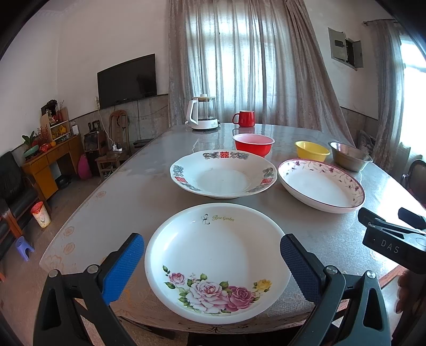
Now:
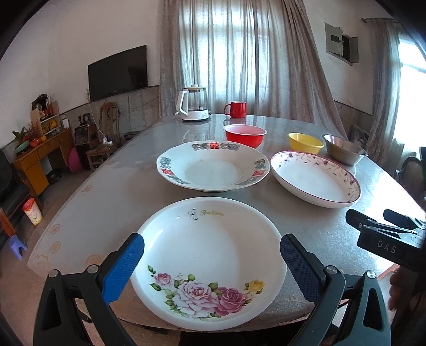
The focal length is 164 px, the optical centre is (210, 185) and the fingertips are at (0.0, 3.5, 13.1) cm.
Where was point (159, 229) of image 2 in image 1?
[174, 233]
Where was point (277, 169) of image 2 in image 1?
[285, 177]
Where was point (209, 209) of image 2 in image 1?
[220, 214]
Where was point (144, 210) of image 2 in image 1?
[158, 215]
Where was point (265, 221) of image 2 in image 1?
[272, 226]
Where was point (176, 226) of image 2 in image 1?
[189, 230]
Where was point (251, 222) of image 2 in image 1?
[259, 226]
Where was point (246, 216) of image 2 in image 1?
[255, 221]
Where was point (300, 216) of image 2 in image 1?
[305, 221]
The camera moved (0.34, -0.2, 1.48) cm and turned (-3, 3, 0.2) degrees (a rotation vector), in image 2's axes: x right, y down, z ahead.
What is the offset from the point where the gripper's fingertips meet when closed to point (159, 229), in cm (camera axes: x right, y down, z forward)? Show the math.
Match in image 1: (174, 233)
Lens distortion: small
Corrected for the turn = (174, 233) rotated by (3, -3, -0.2) degrees = (166, 224)
Parallax in x = 166 - 159 = 7 px, too small to triangulate
Depth ≈ 17.3 cm
Right of the camera ≈ -5.7 cm
Down from the camera ≈ 5.0 cm
From the fingertips = (right, down, depth) - fingertips = (-5.7, 5.0, 17.3) - (0.0, 3.5, 13.1) = (-5.7, 1.5, 4.2) cm
Between the fingers? no
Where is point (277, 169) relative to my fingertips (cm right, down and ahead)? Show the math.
Match in image 1: (285, 177)
Lens distortion: small
Corrected for the turn = (285, 177) rotated by (3, -3, -0.2) degrees = (275, 168)
Parallax in x = 275 - 277 = -2 px, too small to triangulate
Depth ≈ 31.1 cm
Right of the camera ≈ 13.5 cm
Down from the camera ≈ -3.2 cm
From the fingertips = (right, down, depth) - fingertips = (13.5, -3.2, 31.1) - (0.0, 3.5, 13.1) = (13.5, -6.7, 18.0) cm
Between the fingers? no
